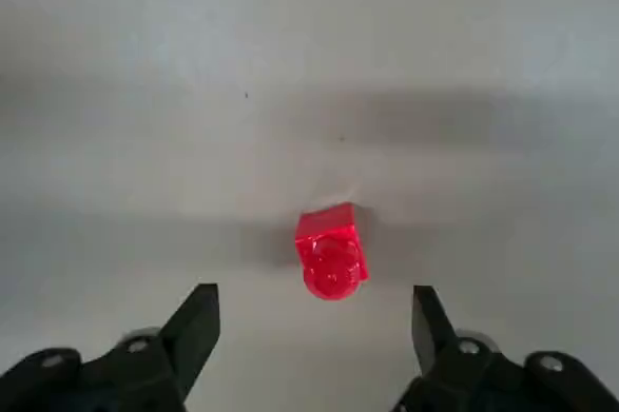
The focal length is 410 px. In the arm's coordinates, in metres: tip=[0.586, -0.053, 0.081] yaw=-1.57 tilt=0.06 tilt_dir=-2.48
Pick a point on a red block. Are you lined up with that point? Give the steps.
Red block: pixel (327, 233)
Spot straight below the gripper: (320, 257)
Offset right in the picture ≈ 0.003 m
Offset up in the picture ≈ 0.008 m
Picture right, in the arm's axes = (cos(yaw), sin(yaw)) = (cos(-1.57), sin(-1.57)) = (0.001, -1.000)
Picture up, in the arm's axes = (-sin(yaw), cos(yaw)) = (1.000, 0.001)
Move = offset right × picture right + offset up × picture up = 0.003 × (0.001, -1.000) + 0.008 × (1.000, 0.001) = (0.008, -0.003) m
Target = tip + move = (0.586, -0.053) + (0.008, -0.003) = (0.594, -0.056) m
Distance to move = √(0.008² + (-0.003)²) = 0.009 m
Lined up (within 0.02 m)? 0.009 < 0.02, so yes
